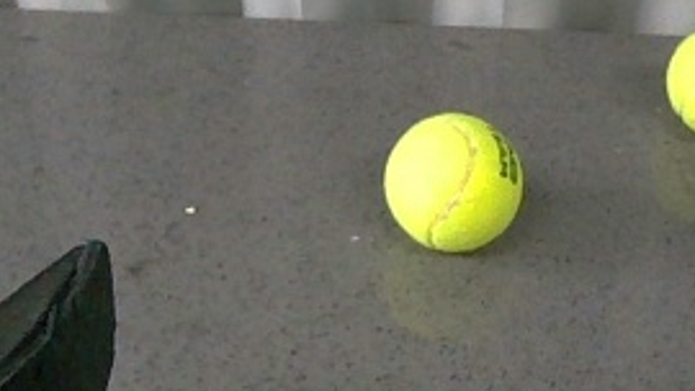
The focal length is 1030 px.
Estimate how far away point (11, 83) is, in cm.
62.3
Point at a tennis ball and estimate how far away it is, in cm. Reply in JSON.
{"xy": [451, 178], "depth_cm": 47.8}
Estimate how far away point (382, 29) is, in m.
0.706
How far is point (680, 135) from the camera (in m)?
0.613
